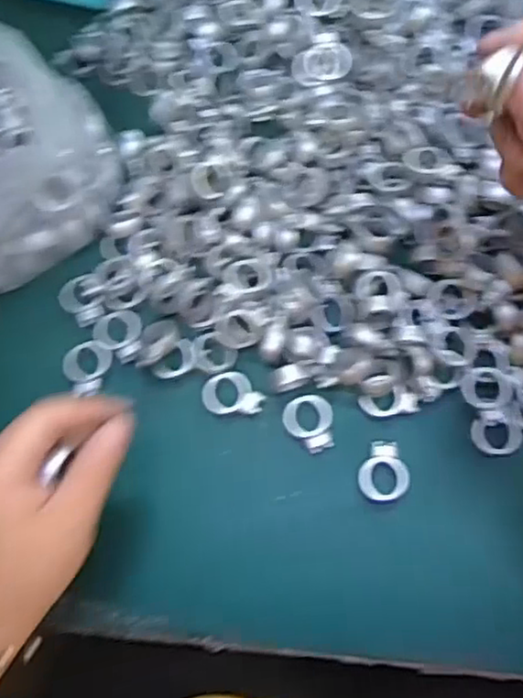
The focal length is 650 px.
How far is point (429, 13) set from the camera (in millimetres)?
414

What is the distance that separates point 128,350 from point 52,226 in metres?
0.092

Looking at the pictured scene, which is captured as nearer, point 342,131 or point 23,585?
point 23,585

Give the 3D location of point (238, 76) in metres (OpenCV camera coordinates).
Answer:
(-0.017, -0.207, 0.473)

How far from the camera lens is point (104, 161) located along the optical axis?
442mm

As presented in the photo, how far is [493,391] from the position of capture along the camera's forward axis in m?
0.387

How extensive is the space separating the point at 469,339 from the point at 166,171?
0.233 m

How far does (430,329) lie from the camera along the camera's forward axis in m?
0.397

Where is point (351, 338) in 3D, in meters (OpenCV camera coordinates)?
(0.056, -0.008, 0.400)

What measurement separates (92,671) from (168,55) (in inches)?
18.41

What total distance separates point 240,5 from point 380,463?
1.188 ft

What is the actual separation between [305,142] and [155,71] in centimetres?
13.8

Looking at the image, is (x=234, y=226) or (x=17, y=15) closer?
(x=234, y=226)

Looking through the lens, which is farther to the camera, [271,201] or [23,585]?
[271,201]

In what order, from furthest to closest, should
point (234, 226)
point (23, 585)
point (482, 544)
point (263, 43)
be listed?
point (263, 43) > point (234, 226) > point (482, 544) > point (23, 585)

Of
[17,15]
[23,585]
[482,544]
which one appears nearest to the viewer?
[23,585]

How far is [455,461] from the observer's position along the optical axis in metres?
0.393

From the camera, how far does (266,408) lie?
406 mm

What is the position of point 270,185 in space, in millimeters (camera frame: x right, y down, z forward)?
(6, -111, 428)

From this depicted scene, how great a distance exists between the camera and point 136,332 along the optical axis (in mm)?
424

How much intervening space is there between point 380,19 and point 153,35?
0.175 m

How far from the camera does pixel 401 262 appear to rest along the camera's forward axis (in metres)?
0.424

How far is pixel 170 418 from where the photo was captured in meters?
0.406
